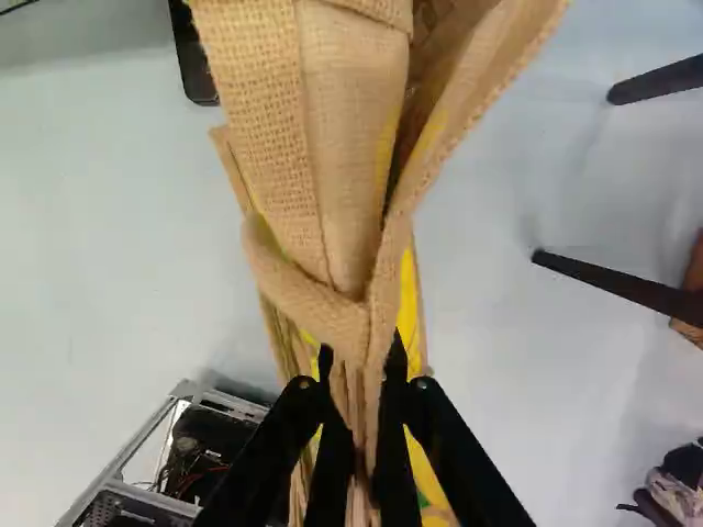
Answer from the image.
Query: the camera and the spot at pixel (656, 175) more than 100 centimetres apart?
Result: Nope
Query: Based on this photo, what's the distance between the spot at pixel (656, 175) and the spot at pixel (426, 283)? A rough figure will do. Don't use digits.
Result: Sixty-one centimetres
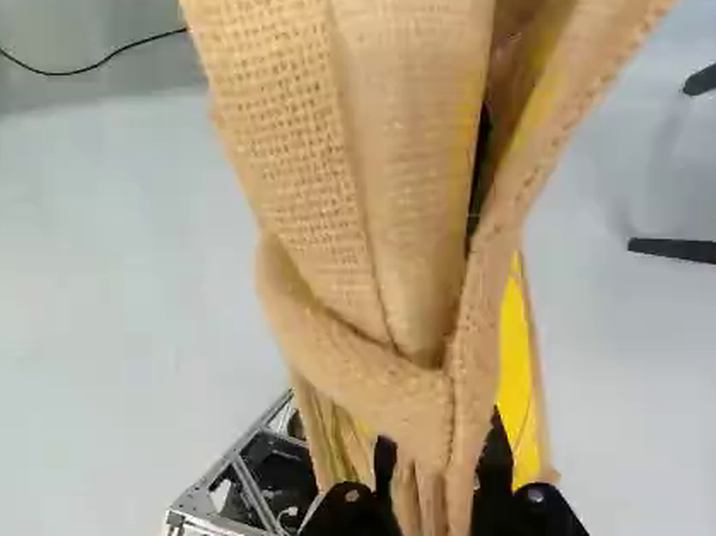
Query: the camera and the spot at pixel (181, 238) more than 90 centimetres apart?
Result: Yep
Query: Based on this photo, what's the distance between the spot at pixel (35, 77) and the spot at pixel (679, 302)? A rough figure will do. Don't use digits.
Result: One hundred sixty-eight centimetres
